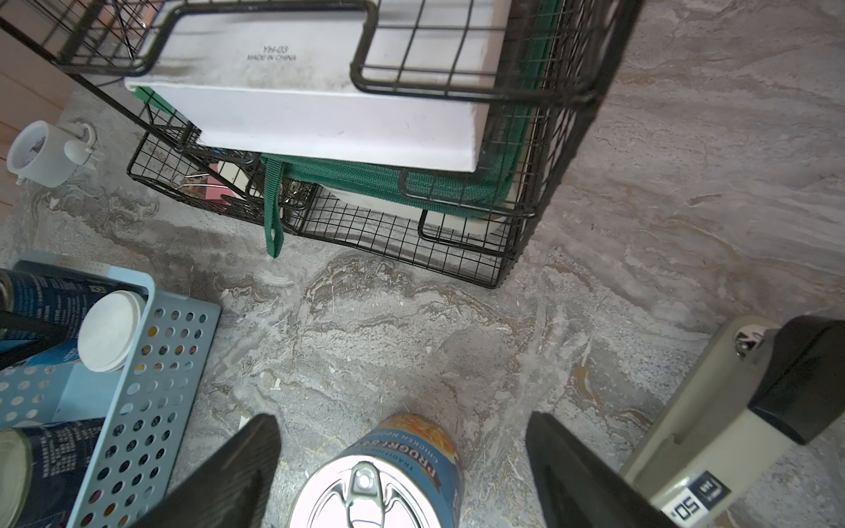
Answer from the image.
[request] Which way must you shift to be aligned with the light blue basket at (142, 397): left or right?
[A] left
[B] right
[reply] A
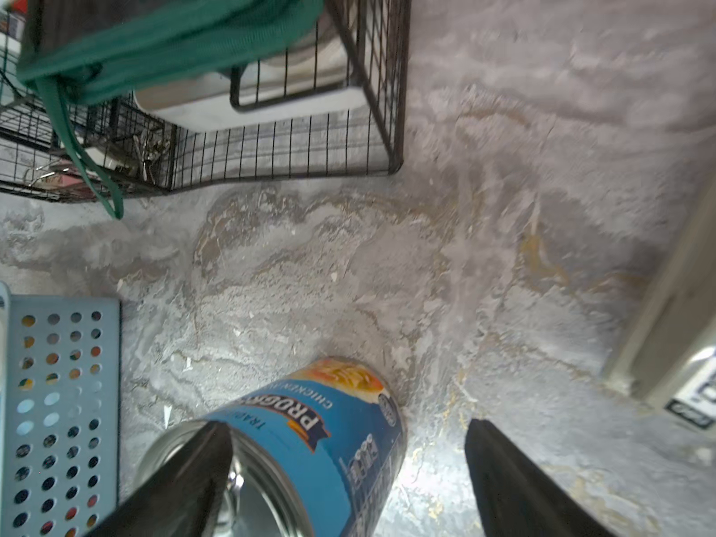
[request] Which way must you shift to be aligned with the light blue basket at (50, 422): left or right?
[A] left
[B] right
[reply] A
